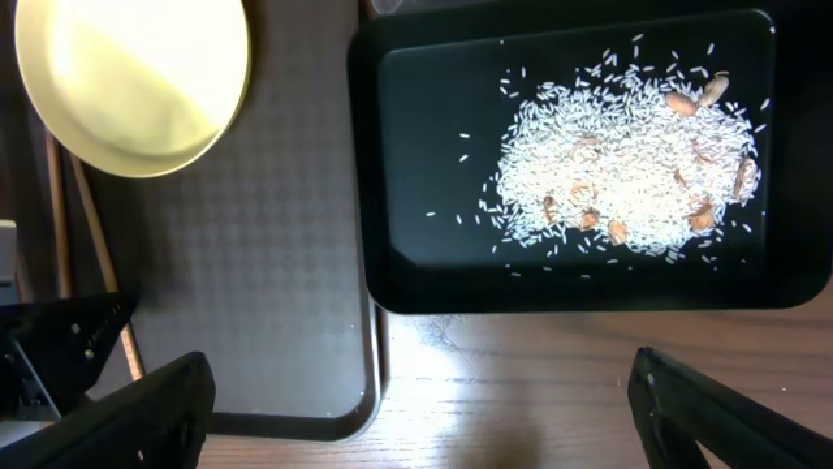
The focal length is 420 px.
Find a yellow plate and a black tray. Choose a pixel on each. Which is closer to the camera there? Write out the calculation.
Yellow plate: at (134, 64), depth ≈ 31.5 cm
Black tray: at (430, 60), depth ≈ 28.7 cm
Compare the depths: 28.7 < 31.5
Closer to the camera: black tray
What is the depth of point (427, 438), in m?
0.33
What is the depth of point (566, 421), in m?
0.31
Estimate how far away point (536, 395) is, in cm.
31.4
